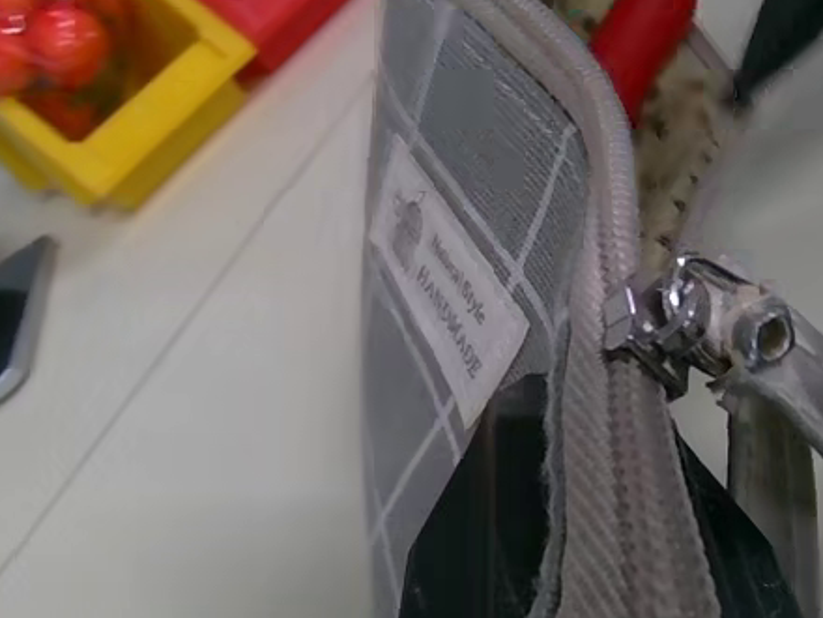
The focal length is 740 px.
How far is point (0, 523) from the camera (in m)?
0.26
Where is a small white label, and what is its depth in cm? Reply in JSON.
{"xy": [470, 321], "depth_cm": 11.9}
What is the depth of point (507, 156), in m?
0.11
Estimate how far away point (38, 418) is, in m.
0.30
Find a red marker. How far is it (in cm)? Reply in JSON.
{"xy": [649, 19], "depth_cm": 14.1}
